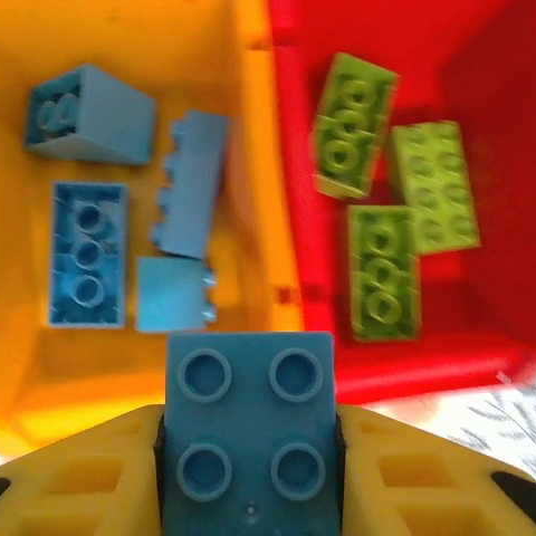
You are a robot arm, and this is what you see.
Prompt: After the wrist spins the camera half a turn around its viewing axis, where would the blue brick seen at (250, 404) be relative to the green lego seen at (427, 159): right or left? Return JSON.
Response: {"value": "right"}

Prompt: Someone directly behind the camera, looking where it looks, wants to face the green lego seen at (427, 159). Should they turn right or left? Return JSON.
Response: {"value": "right"}

Prompt: If you stood in front of the camera facing into its lens, which hand would be on the side of the small red plastic bin seen at (494, 66): right or left? Return JSON.
Response: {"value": "left"}

Prompt: Turned upside down by a half turn, would the image show the yellow bin seen at (25, 384) in its left half? Return JSON.
Response: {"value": "no"}

